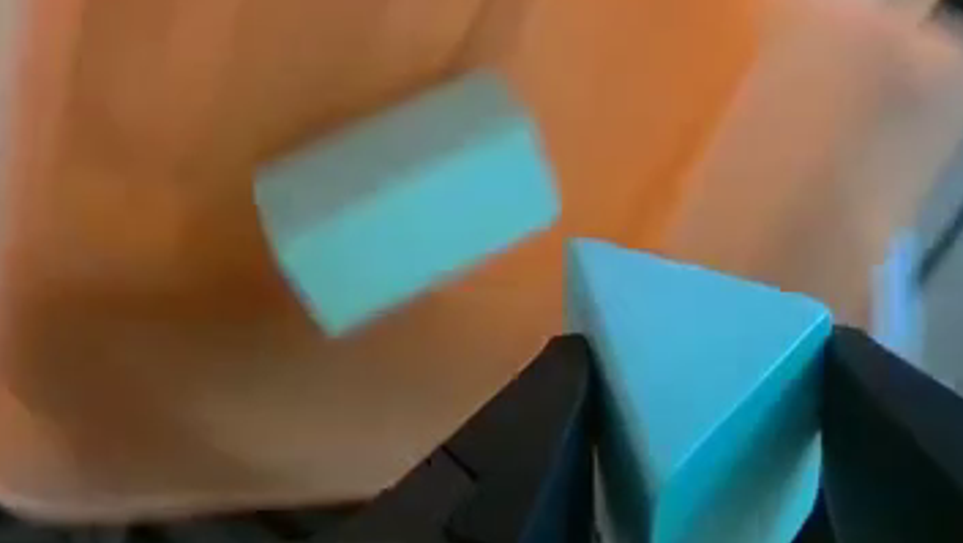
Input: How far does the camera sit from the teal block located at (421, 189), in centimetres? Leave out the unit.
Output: 19.6
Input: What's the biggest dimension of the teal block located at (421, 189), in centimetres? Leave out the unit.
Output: 6.2
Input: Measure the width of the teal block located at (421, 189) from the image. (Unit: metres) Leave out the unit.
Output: 0.042
